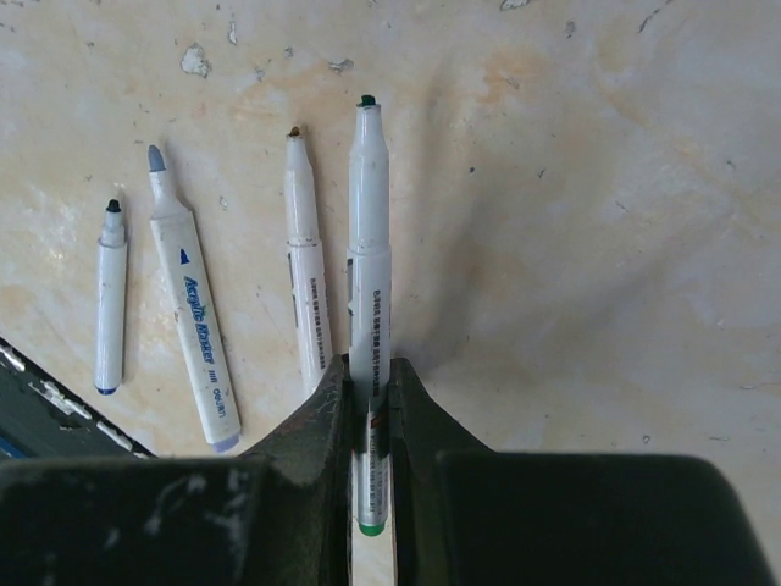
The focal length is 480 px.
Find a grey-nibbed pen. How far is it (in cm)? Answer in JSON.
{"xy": [194, 330], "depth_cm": 16.0}
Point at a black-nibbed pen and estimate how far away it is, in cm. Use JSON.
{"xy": [110, 311], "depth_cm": 17.4}
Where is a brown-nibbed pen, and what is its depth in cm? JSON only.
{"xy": [300, 263], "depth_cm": 13.7}
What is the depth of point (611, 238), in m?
0.116
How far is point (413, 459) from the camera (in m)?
0.071
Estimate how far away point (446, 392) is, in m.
0.150
